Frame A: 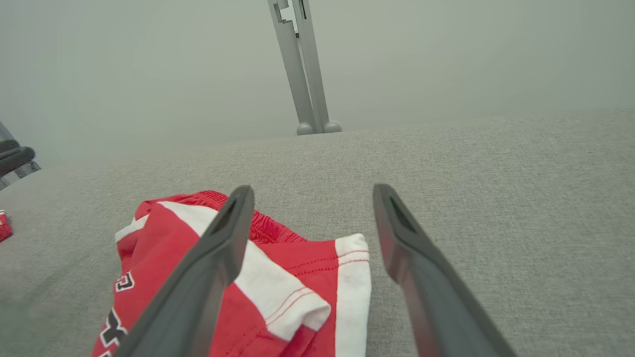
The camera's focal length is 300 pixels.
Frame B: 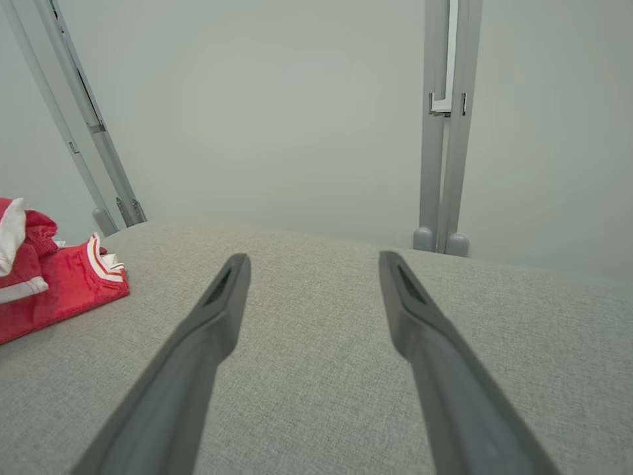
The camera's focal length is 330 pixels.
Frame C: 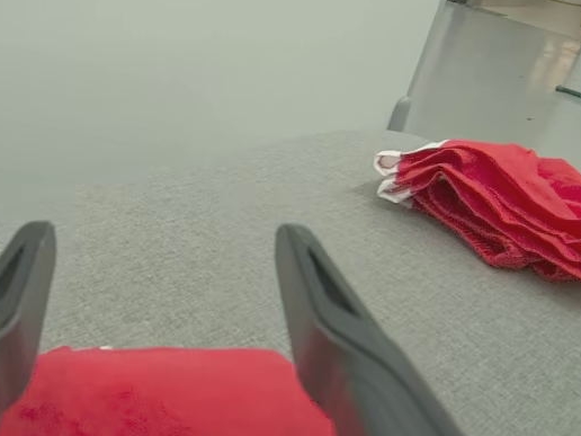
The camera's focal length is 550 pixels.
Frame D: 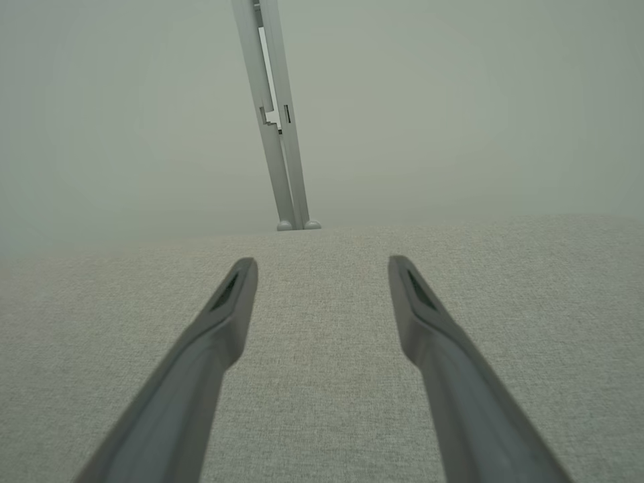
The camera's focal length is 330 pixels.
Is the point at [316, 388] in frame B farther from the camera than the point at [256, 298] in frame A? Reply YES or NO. YES
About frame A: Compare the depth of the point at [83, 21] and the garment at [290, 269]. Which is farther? The point at [83, 21]
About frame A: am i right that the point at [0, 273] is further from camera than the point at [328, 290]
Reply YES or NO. YES
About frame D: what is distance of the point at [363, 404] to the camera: 22.7 centimetres
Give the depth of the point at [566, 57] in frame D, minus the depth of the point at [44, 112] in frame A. -26.0 centimetres
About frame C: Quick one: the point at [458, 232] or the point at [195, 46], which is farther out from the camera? The point at [195, 46]
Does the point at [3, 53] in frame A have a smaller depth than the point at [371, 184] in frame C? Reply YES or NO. NO
